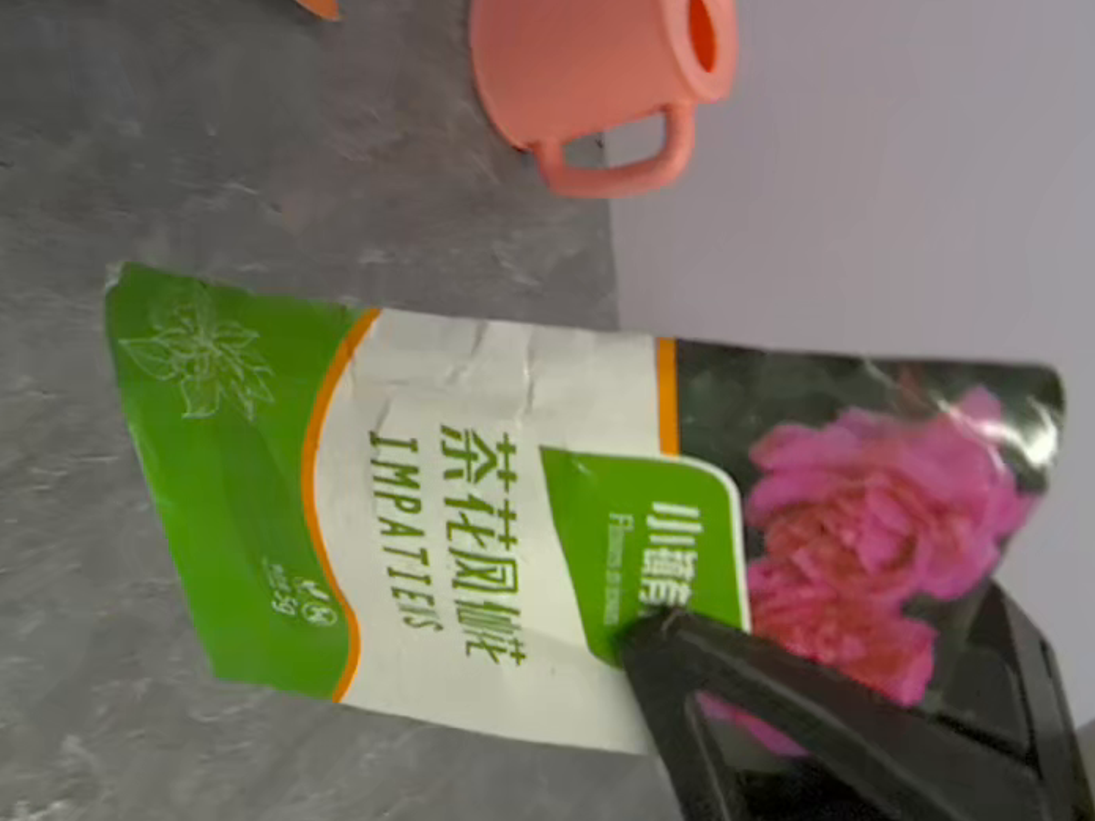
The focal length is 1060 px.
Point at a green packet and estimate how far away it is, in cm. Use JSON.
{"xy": [437, 494], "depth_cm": 19.6}
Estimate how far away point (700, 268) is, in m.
0.743
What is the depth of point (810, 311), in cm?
70.3
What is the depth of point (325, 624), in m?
0.223
